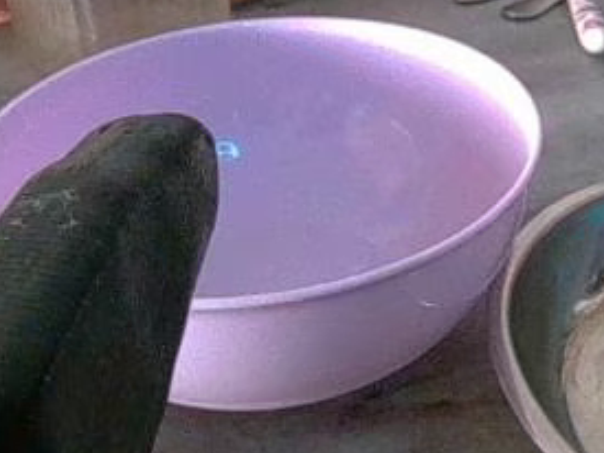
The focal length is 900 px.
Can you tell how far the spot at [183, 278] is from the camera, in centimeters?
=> 9.5
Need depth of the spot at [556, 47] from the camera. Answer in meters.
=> 0.397
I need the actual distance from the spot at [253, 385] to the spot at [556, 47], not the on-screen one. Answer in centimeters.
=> 26.3
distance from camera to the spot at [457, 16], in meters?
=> 0.434
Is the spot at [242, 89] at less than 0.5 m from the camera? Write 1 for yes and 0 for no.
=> 1
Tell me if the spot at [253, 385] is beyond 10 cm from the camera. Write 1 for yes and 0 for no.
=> 1
